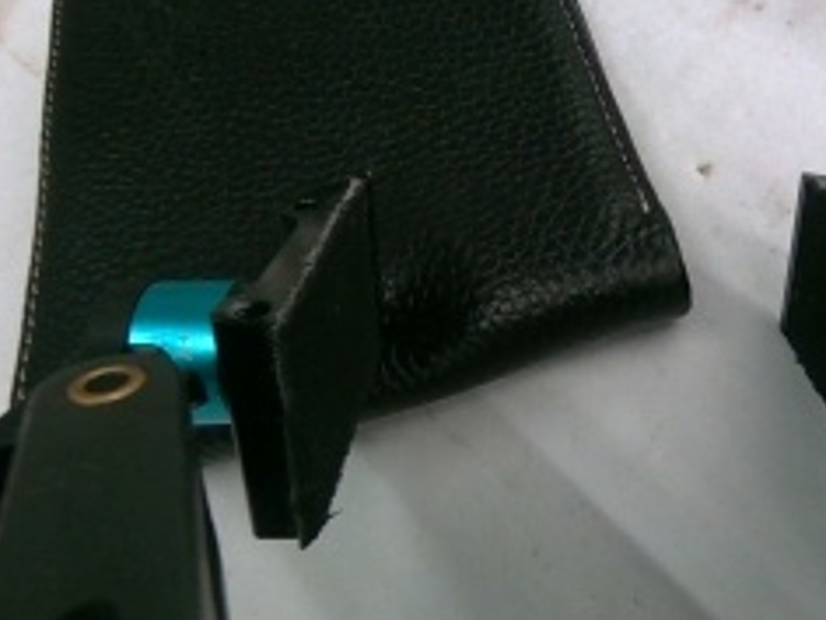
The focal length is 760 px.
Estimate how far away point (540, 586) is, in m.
0.097
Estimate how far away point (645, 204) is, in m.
0.108
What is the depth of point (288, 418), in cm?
6.8
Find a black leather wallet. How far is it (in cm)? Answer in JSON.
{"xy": [341, 40], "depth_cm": 14.0}
